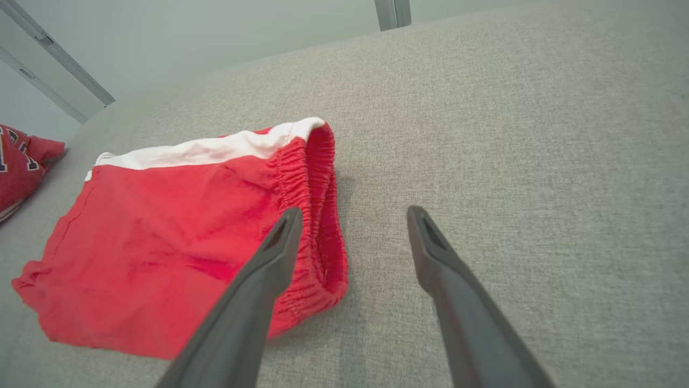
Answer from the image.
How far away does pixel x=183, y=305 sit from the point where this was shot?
0.150 meters.
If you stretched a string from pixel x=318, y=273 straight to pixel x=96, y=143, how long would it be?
0.406 meters.
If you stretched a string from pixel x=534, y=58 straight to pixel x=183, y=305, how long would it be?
0.288 meters.
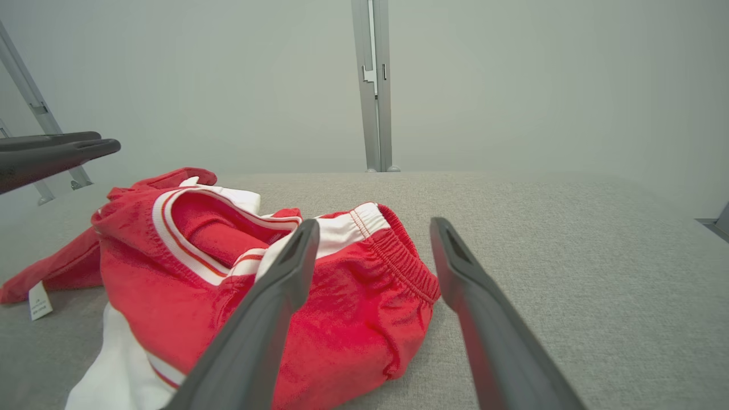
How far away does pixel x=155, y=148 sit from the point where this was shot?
0.755 meters.
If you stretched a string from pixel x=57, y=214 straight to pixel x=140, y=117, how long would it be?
0.433 meters.
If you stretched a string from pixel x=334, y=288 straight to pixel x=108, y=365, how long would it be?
0.166 meters.
